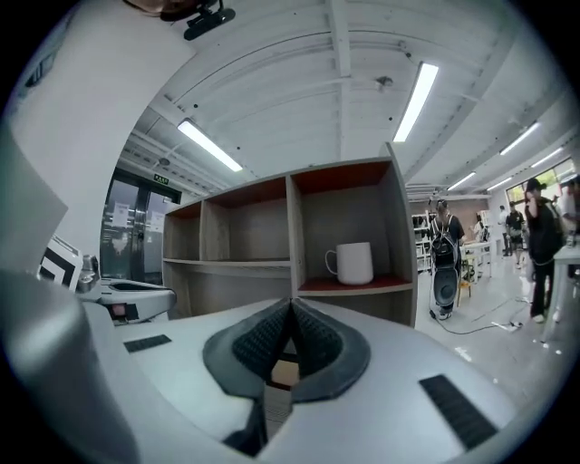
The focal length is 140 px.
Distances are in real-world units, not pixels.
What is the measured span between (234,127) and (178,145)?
0.968m

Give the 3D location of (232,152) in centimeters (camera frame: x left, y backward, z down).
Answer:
(113.6, -224.3, -147.2)

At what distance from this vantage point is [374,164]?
0.878 ft

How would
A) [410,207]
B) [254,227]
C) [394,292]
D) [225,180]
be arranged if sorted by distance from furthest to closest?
[225,180] > [254,227] > [394,292] > [410,207]

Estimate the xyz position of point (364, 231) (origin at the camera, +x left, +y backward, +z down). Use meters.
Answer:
(-0.209, -0.371, 0.002)

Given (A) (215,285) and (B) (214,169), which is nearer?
(A) (215,285)

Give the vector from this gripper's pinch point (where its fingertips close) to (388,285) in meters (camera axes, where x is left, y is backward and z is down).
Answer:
(-0.203, -0.131, 0.059)

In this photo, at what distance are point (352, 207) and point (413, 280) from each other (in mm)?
254

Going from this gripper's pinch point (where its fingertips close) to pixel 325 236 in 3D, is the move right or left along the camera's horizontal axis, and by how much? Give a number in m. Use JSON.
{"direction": "right", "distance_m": 0.106}

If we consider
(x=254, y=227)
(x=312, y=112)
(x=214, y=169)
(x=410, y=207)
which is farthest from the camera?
(x=214, y=169)

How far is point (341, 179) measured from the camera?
34.6cm

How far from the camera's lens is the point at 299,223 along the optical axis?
0.365m

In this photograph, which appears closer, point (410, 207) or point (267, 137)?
point (410, 207)

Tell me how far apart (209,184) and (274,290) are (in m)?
3.819

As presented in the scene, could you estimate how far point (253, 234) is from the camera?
48.7 centimetres

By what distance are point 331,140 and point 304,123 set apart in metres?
0.611

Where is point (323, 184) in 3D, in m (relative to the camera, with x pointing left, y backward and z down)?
(-0.088, -0.370, -0.132)

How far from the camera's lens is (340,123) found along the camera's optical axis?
62.24 inches

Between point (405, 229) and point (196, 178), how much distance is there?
3.935 metres

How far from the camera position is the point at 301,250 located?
1.146 feet

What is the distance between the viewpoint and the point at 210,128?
160.4cm

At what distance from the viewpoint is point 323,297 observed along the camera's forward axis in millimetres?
387

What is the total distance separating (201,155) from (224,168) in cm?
58.6

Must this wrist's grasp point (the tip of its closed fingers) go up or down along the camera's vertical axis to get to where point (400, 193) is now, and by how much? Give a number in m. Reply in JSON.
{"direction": "up", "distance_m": 0.133}

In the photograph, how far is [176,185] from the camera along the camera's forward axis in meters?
2.754

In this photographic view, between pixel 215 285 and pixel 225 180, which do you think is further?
pixel 225 180

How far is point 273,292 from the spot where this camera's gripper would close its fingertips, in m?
0.370
